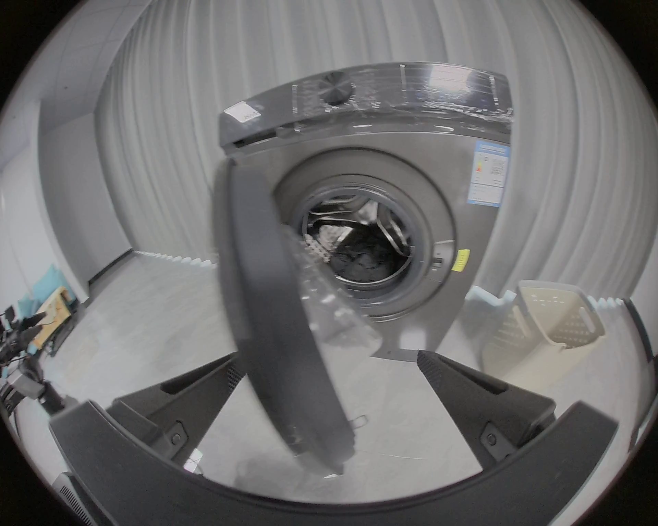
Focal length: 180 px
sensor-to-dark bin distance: Can't see any dark bin.
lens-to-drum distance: 57.3 cm.
